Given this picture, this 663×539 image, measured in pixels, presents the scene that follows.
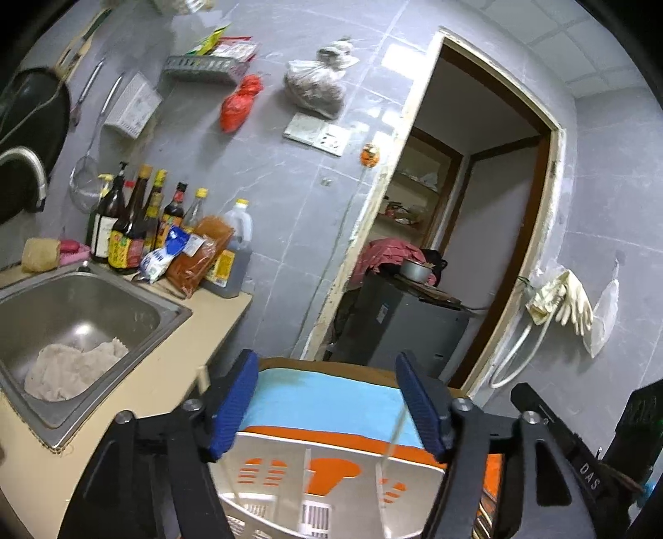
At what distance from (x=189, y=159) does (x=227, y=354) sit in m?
0.625

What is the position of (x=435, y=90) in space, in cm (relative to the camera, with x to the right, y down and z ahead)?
(80.2, -147.4, 133.5)

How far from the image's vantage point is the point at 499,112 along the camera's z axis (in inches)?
42.34

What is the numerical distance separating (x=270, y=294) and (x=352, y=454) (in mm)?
608

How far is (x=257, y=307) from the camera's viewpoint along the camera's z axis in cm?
73.8

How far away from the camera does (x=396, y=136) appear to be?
0.641m

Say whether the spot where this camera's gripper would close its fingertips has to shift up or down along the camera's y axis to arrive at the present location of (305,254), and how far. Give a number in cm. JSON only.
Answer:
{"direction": "up", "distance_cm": 13.2}

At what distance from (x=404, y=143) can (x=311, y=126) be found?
11.02 inches

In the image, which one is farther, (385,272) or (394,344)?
(385,272)

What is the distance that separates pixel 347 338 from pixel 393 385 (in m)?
1.120

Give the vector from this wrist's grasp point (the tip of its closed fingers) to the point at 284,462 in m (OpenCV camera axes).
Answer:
(-0.032, 0.093, 0.025)

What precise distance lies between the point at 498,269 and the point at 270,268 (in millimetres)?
1192

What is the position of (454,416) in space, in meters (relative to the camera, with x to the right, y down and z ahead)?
(0.044, 0.044, 0.073)

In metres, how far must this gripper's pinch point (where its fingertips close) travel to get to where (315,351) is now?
0.691

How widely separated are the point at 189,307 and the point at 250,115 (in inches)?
21.82

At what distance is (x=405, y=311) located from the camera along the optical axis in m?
1.164

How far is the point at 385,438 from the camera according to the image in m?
0.341

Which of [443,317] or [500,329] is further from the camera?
[443,317]

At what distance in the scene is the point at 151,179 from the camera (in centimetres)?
59.1

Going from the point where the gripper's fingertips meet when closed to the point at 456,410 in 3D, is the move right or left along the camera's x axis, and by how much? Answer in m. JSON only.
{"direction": "right", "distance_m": 0.046}

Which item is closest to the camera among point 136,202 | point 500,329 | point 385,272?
point 136,202

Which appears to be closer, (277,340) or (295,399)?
(295,399)

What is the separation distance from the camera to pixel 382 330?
121.2 cm

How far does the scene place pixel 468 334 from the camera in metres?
1.253

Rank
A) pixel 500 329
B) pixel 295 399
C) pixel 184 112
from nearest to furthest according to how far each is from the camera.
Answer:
pixel 295 399 → pixel 184 112 → pixel 500 329

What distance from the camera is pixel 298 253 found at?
0.709 metres

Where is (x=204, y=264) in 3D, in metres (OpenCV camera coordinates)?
(-0.292, -0.059, 0.555)
